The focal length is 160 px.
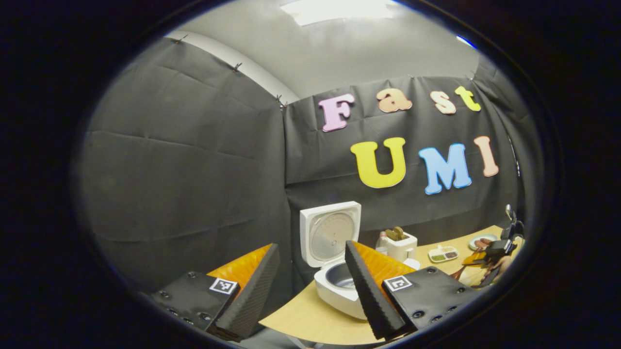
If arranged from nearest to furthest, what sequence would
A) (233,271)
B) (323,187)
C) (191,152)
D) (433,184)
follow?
(233,271), (191,152), (433,184), (323,187)

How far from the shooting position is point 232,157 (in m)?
0.75

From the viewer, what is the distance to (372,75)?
1959mm

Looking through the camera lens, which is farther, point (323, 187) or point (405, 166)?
point (323, 187)

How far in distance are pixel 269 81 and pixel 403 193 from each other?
263.0 centimetres

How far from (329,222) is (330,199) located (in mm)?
502

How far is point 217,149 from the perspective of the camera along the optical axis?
2.150 ft

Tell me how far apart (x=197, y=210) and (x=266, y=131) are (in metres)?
0.80

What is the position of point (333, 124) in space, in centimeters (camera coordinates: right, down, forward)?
(16.7, -44.1, 109.1)

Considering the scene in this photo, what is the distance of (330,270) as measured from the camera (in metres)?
0.48

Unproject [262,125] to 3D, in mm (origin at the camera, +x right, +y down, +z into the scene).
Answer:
(-354, -426, 1047)

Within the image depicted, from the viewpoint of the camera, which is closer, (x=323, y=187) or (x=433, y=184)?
(x=433, y=184)

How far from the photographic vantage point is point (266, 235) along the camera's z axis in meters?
0.87

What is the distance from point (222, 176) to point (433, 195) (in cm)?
117.3

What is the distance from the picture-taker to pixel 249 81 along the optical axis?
91.9 centimetres

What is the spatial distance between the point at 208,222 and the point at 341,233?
566mm

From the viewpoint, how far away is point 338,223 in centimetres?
52.8

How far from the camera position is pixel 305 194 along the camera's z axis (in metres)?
1.08

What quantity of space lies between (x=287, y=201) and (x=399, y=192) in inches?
31.38

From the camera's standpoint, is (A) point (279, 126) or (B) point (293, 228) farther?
(A) point (279, 126)

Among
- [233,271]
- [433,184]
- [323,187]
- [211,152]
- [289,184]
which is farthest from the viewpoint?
[289,184]

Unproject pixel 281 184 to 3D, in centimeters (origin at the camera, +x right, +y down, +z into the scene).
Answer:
(-21.9, 7.1, 114.9)

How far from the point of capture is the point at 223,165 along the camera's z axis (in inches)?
27.09
